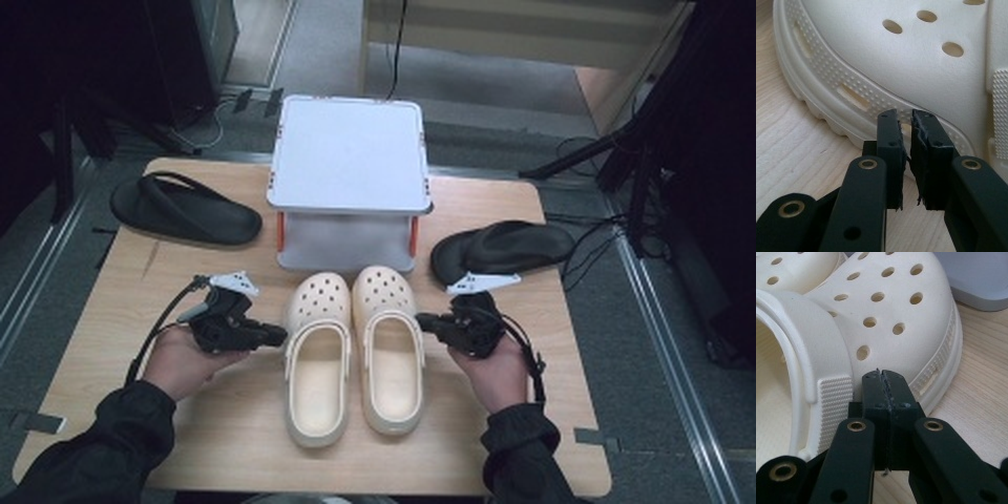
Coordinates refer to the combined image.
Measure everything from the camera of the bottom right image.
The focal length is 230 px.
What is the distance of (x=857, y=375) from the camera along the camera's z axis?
99mm

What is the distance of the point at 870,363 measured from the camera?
10.3cm

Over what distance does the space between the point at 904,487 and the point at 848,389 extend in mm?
93

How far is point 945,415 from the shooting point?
0.530ft

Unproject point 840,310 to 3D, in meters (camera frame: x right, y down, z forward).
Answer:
(-0.023, -0.037, 0.122)

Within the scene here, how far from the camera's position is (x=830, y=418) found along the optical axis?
0.09 m

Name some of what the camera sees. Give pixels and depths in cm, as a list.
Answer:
- white lidded box [992, 278]: 19.6 cm

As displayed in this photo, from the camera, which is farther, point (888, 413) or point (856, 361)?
point (856, 361)

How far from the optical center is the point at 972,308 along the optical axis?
20.0cm

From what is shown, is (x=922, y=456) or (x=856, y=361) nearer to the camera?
(x=922, y=456)

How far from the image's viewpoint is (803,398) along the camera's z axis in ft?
0.30

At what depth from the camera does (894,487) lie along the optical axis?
145 millimetres

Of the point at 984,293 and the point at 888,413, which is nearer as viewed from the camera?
the point at 888,413

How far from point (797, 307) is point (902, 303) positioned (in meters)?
0.06

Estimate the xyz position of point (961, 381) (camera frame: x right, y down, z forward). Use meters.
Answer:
(0.057, 0.003, 0.172)

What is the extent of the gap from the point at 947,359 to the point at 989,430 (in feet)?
0.18

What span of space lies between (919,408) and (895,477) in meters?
0.08

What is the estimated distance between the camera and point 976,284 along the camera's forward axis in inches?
7.73
